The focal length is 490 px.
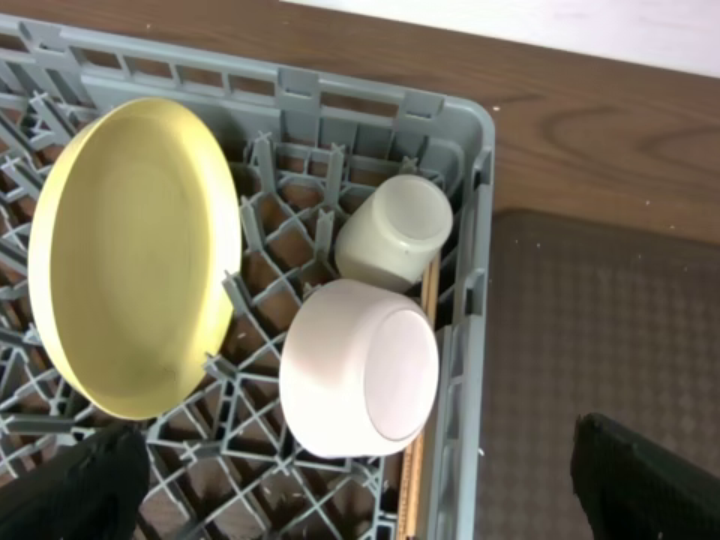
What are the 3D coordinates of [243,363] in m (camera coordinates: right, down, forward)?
(-0.088, 0.071, 0.367)

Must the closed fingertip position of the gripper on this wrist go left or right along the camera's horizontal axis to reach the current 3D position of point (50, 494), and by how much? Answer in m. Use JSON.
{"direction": "left", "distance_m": 0.041}

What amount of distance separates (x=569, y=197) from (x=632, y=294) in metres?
0.10

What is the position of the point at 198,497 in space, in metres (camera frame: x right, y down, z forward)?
(-0.116, 0.163, 0.347)

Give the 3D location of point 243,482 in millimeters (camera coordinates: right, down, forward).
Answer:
(-85, 154, 352)

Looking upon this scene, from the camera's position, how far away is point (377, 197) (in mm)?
324

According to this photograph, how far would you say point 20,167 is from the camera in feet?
1.09

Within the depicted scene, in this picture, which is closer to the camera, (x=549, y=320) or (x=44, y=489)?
(x=44, y=489)

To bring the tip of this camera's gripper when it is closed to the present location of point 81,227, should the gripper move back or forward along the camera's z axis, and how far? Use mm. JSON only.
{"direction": "forward", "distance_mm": 147}

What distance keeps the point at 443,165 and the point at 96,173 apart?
271 millimetres

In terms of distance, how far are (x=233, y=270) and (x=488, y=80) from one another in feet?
1.07

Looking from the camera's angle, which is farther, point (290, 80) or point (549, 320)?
point (549, 320)

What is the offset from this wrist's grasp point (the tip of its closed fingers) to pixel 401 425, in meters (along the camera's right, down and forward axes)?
(0.027, 0.061, 0.202)

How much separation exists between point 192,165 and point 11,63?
0.657 ft

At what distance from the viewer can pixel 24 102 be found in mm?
421

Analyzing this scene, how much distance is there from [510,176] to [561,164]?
0.183ft

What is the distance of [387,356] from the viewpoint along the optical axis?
28.9 cm

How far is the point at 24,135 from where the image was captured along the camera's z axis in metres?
0.40

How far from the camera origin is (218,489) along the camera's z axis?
349 millimetres

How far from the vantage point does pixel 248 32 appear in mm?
486

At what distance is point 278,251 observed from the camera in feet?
1.34

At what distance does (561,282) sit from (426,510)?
229 mm

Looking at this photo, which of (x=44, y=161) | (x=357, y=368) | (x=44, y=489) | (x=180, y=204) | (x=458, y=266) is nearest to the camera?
(x=44, y=489)

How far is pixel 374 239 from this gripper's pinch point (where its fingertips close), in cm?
23.8

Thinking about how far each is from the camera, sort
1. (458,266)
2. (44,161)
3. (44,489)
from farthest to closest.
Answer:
1. (44,161)
2. (458,266)
3. (44,489)

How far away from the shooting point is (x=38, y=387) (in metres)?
0.34
